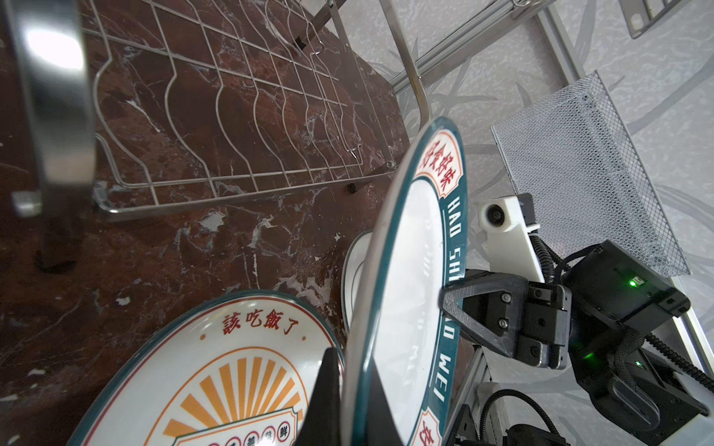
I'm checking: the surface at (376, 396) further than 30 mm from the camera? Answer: Yes
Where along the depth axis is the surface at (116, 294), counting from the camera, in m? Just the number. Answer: 0.156
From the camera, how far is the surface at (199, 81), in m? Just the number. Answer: 0.243
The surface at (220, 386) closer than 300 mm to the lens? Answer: Yes
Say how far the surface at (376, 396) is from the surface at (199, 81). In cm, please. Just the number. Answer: 29.1
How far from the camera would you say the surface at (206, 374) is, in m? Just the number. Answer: 0.175
